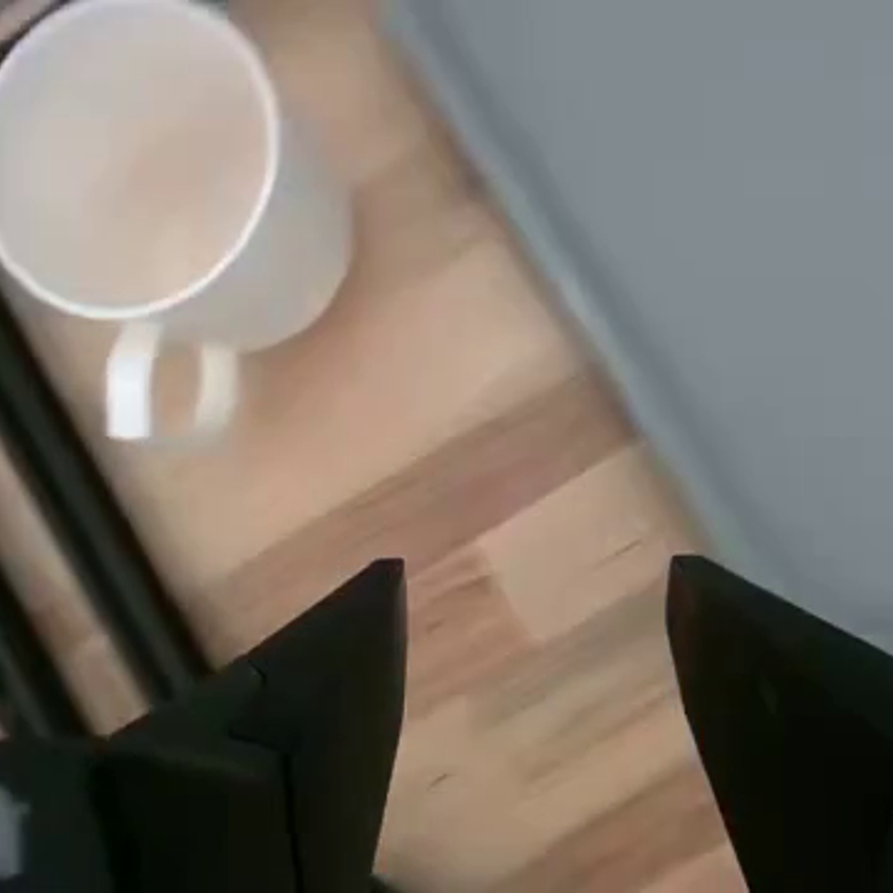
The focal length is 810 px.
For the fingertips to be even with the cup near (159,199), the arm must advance 8 inches.
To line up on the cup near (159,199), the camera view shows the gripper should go up.
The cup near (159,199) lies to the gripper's left.
